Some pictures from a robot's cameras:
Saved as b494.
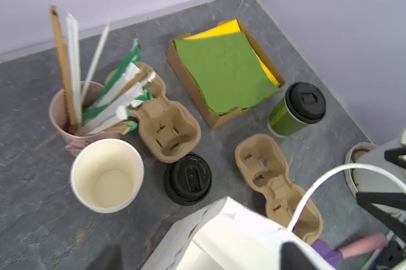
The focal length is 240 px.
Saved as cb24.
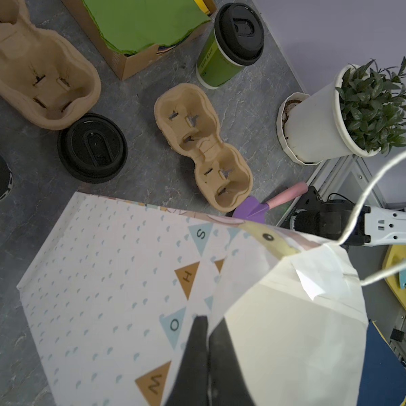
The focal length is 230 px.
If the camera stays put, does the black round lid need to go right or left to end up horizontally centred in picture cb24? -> right
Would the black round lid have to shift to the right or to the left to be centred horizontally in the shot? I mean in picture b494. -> left
